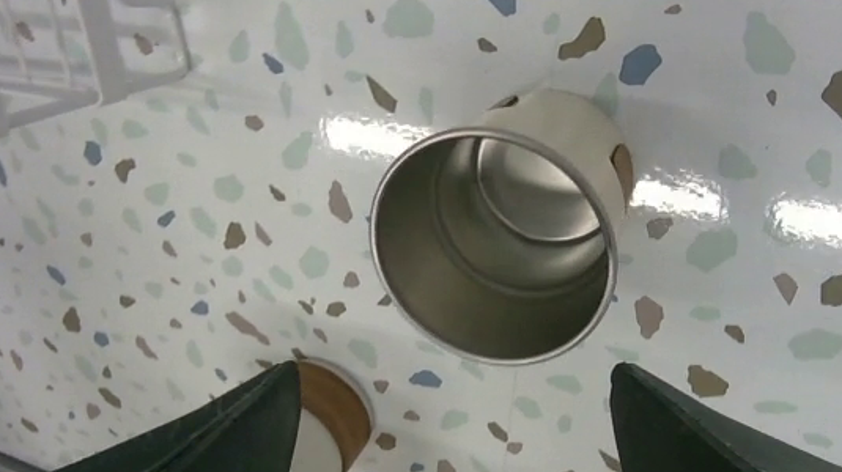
the rack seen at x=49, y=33 left/right from fingers: 8.2 inches left
the rack distance to camera: 12.3 inches
